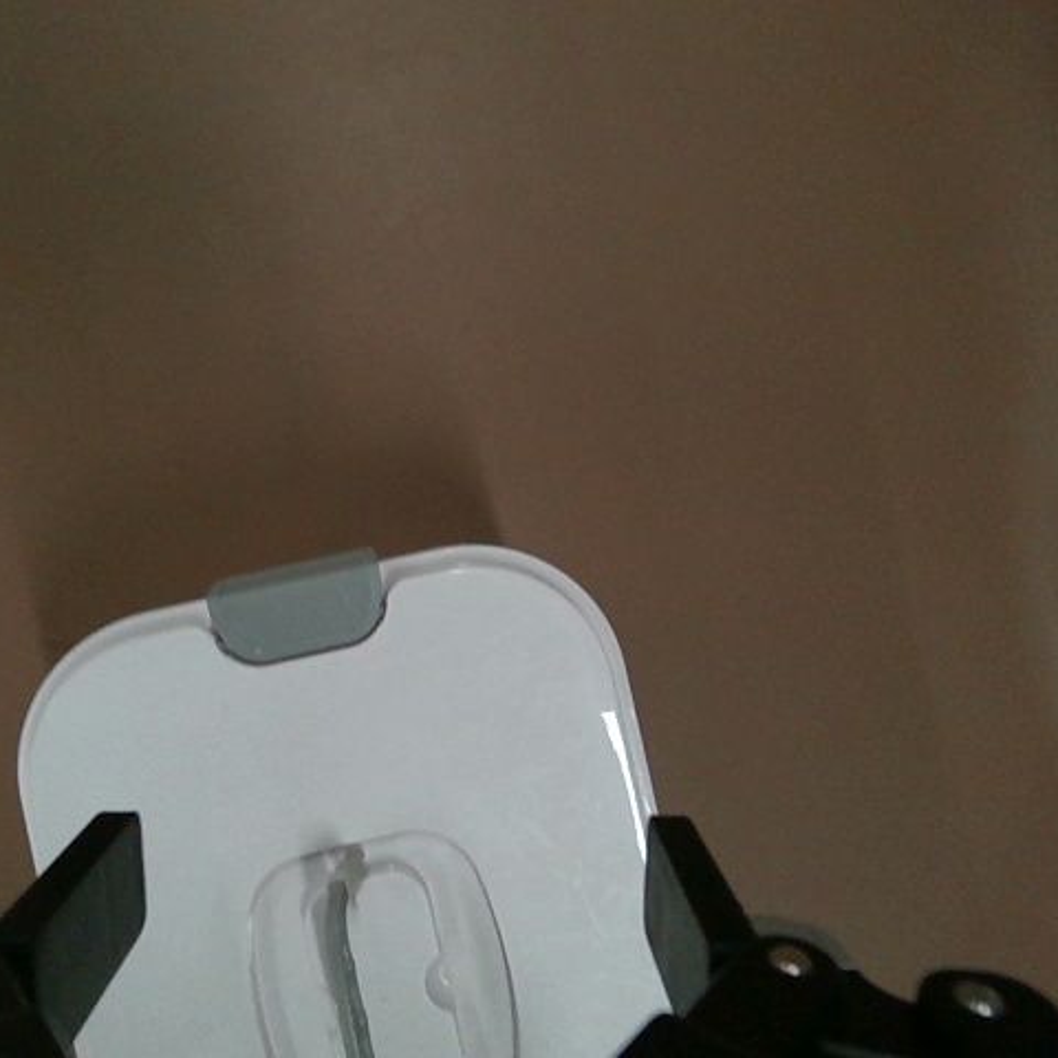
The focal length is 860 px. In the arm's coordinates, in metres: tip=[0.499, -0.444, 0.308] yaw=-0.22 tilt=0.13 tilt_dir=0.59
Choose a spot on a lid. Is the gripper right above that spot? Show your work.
Lid: at (466, 708)
Where the gripper would land: (384, 705)
Error right in the image: about 0.031 m
Error up in the image: about -0.002 m
Image right, in the arm's axes = (cos(yaw), sin(yaw)) = (cos(-0.22), sin(-0.22)) = (0.976, -0.218)
Image up, in the arm's axes = (-sin(yaw), cos(yaw)) = (0.218, 0.976)
Move = error right * image right + error up * image up = 0.031 * (0.976, -0.218) + (-0.002) * (0.218, 0.976) = (0.030, -0.009) m
Goal = tip + move = (0.499, -0.444) + (0.030, -0.009) = (0.529, -0.453) m
Distance to move = sqrt(0.030^2 + (-0.009)^2) = 0.031 m
Lined up (within 0.02 m)? 0.031 >= 0.02, so no
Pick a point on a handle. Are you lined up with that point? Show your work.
Handle: at (389, 951)
Where the gripper would land: (384, 705)
Error right in the image: about 0.001 m
Error up in the image: about -0.096 m
Image right, in the arm's axes = (cos(yaw), sin(yaw)) = (cos(-0.22), sin(-0.22)) = (0.976, -0.218)
Image up, in the arm's axes = (-sin(yaw), cos(yaw)) = (0.218, 0.976)
Move = error right * image right + error up * image up = 0.001 * (0.976, -0.218) + (-0.096) * (0.218, 0.976) = (-0.020, -0.094) m
Goal = tip + move = (0.499, -0.444) + (-0.020, -0.094) = (0.479, -0.538) m
Distance to move = sqrt((-0.020)^2 + (-0.094)^2) = 0.096 m
Lined up (within 0.02 m)? 0.096 >= 0.02, so no
